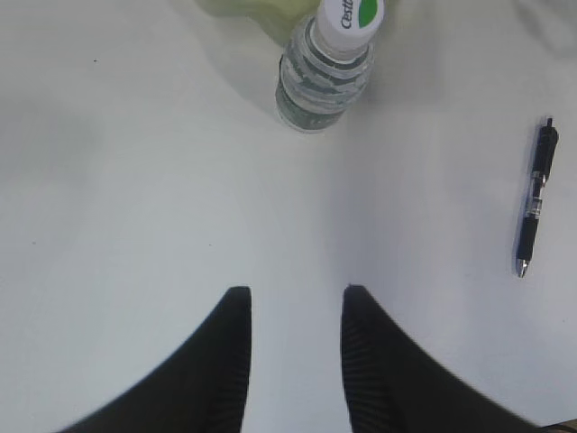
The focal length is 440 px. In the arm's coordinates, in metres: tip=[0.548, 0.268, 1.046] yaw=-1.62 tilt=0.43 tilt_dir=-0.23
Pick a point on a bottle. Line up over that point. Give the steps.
Bottle: at (326, 62)
Going straight down, the gripper lands at: (267, 257)
Error right in the picture ≈ 0.028 m
Error up in the picture ≈ 0.123 m
Picture right, in the arm's axes = (cos(yaw), sin(yaw)) = (cos(-1.62), sin(-1.62)) = (-0.049, -0.999)
Picture up, in the arm's axes = (-sin(yaw), cos(yaw)) = (0.999, -0.049)
Move = error right × picture right + error up × picture up = 0.028 × (-0.049, -0.999) + 0.123 × (0.999, -0.049) = (0.122, -0.034) m
Goal = tip + move = (0.548, 0.268) + (0.122, -0.034) = (0.670, 0.234) m
Length of the move = √(0.122² + (-0.034)²) = 0.127 m
Already lined up (within 0.02 m)? 0.127 ≥ 0.02, so no
